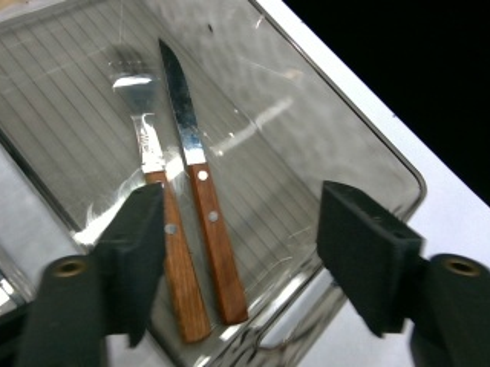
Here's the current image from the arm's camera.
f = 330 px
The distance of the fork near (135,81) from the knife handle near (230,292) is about 16 centimetres.
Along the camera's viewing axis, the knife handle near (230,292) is 20 centimetres out.
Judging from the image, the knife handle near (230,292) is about 10 centimetres long.
